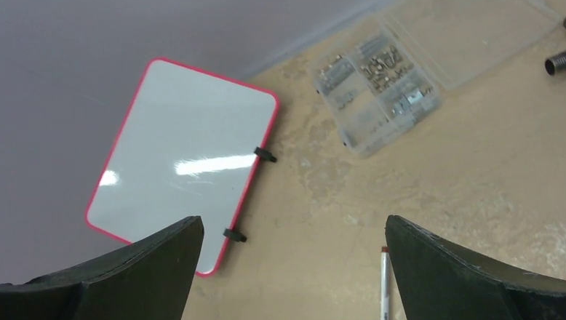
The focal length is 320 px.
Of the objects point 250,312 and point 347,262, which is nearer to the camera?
point 347,262

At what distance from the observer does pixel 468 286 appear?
0.07m

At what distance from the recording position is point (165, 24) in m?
0.62

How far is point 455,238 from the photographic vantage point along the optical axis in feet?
1.11

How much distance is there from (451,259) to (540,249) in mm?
288

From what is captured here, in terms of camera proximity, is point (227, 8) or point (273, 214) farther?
point (227, 8)

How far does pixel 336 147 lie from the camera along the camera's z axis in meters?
0.49

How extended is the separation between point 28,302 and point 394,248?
0.11 m

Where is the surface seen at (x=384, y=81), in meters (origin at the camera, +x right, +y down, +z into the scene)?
(0.149, -0.116, 0.462)

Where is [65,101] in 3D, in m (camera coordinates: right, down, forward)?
(-0.554, -0.148, 0.824)

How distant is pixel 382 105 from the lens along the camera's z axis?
17.65 inches

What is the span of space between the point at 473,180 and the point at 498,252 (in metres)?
0.08

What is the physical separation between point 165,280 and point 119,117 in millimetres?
941

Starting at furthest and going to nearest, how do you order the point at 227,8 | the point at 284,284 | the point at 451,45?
1. the point at 227,8
2. the point at 284,284
3. the point at 451,45

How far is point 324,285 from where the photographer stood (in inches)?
16.80

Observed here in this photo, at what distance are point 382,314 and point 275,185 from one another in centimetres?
27.0

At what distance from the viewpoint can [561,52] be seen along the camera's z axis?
0.31m

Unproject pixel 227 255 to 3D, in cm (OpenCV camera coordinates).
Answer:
(-10.1, 17.4, 57.4)

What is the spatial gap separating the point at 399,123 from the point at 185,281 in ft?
1.21

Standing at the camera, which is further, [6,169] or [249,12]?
[6,169]

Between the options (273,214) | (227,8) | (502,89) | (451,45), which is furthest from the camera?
(227,8)

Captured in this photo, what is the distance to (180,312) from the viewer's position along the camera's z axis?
0.390 feet

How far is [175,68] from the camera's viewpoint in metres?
0.61
